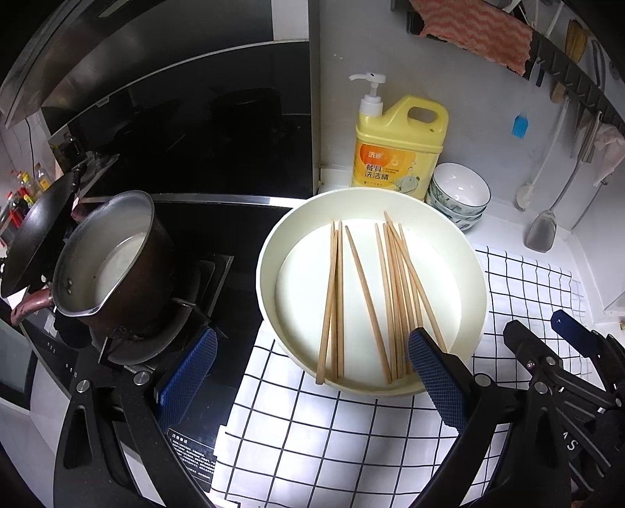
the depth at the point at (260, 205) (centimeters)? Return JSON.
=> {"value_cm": 44.5}
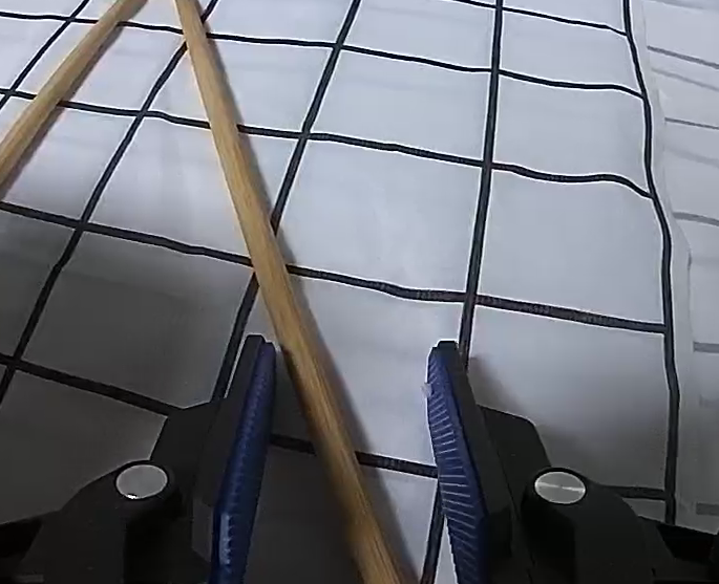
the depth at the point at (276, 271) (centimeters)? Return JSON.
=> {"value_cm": 14.1}
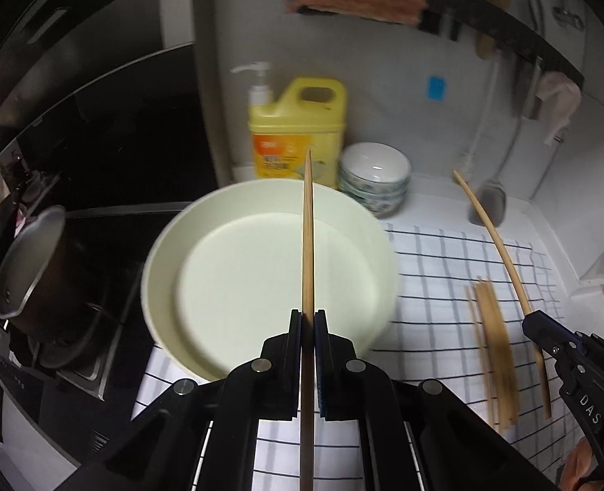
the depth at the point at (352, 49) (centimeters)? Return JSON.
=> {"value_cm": 29.5}
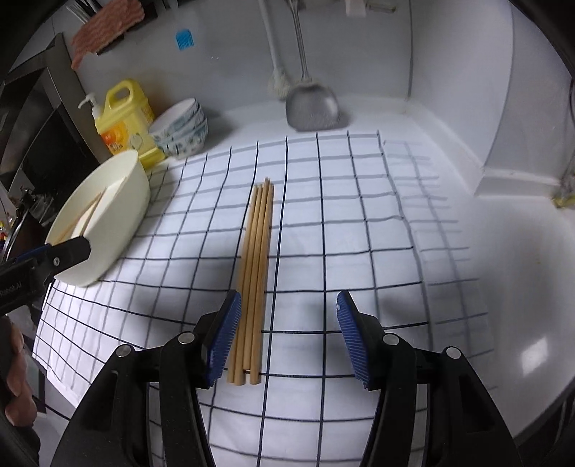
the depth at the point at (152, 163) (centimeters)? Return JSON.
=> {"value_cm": 40.9}
